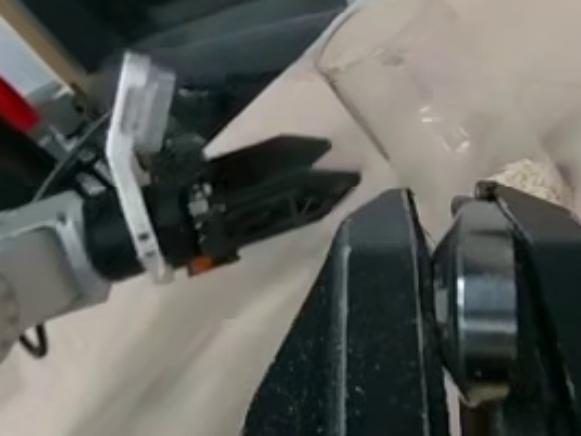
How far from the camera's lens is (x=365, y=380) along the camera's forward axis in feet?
0.21

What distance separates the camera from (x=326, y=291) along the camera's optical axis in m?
0.08

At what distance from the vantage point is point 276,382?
0.07 metres

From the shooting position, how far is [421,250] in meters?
0.08

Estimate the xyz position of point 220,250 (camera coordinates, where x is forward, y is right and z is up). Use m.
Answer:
(0.447, -0.035, -0.016)

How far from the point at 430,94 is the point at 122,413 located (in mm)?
276

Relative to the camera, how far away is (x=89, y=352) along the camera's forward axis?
0.61 m

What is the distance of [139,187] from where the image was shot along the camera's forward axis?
1.448 ft

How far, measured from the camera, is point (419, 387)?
0.210 ft

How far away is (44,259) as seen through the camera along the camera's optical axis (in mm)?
457

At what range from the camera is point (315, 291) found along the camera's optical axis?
77mm

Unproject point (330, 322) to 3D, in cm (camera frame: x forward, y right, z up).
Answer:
(7.2, 0.3, -0.9)

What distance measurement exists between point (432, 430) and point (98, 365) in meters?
0.55

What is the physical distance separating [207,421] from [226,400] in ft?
0.05

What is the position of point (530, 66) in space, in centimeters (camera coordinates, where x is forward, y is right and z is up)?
(50.1, 14.4, 9.0)
